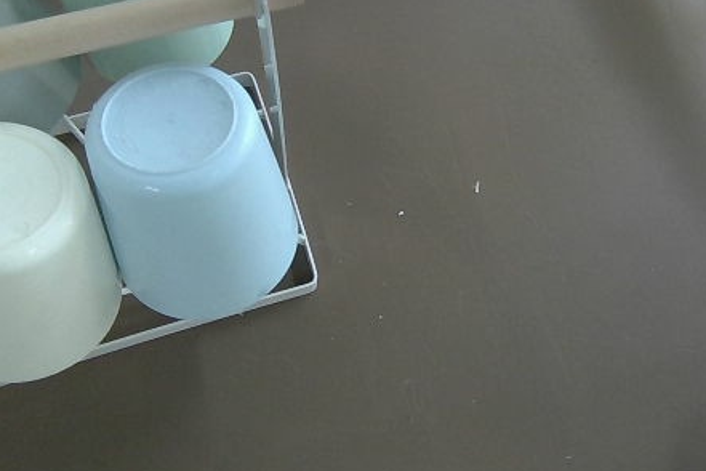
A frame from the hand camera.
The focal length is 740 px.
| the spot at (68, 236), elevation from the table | 15.2cm |
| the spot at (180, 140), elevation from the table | 15.9cm |
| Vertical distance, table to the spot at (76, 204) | 15.3cm |
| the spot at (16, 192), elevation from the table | 15.9cm |
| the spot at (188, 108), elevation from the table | 15.8cm |
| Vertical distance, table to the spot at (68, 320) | 11.2cm |
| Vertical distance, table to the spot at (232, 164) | 15.7cm |
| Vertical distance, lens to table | 38.7cm |
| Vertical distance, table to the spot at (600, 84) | 0.0cm |
